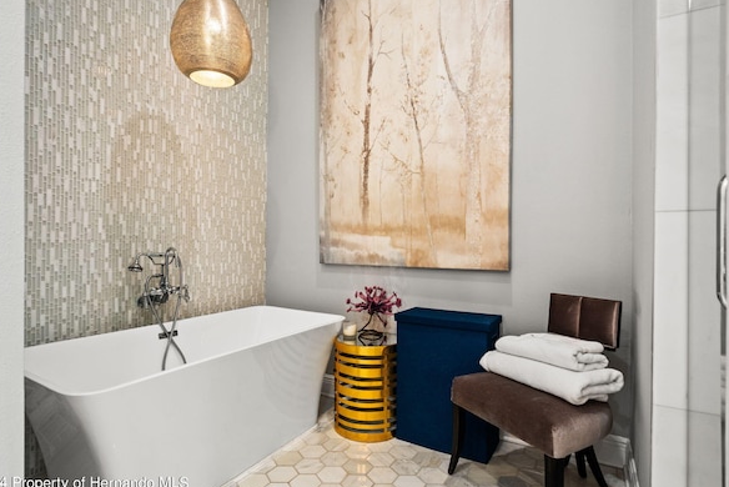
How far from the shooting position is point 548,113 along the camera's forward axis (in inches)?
89.0

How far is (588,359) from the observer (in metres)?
1.72

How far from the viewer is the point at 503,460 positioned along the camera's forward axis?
2.17 metres

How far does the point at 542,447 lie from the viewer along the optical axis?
1.56 meters

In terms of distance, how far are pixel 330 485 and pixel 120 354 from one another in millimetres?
1155

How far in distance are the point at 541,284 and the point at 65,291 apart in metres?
2.30

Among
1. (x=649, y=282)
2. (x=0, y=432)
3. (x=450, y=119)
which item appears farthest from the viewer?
(x=450, y=119)

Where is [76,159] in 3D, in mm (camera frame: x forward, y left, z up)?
(2089, 1354, 397)

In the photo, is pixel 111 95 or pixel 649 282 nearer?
pixel 649 282

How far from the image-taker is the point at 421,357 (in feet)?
7.54

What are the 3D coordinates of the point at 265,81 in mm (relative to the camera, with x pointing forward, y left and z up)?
(3212, 717, 1167)

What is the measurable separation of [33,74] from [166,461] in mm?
1709

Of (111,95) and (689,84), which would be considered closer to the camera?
(689,84)

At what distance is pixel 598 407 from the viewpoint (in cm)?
170

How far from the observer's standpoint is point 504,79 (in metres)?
2.34

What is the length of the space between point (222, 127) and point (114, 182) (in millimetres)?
844

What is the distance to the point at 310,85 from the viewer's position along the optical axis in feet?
10.0

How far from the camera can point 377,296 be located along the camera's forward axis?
2.66 m

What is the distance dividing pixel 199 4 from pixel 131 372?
1690 mm

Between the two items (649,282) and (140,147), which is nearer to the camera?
(649,282)

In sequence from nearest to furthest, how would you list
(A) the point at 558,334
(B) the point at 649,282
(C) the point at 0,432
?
(C) the point at 0,432
(B) the point at 649,282
(A) the point at 558,334

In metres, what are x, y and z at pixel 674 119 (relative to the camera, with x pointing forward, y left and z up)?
(1.21, -0.83, 0.33)

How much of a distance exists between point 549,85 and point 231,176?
1.98 meters
